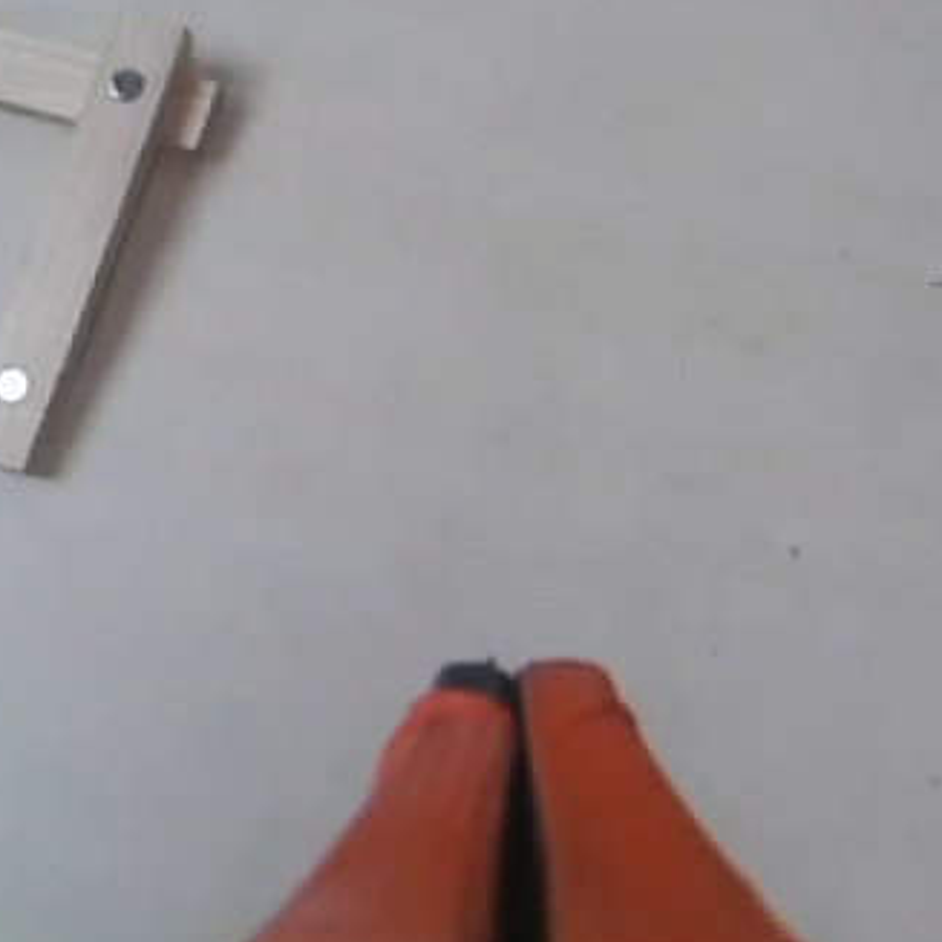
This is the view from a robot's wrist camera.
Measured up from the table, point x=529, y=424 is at 0.0 centimetres.
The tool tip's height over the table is 17.9 centimetres.
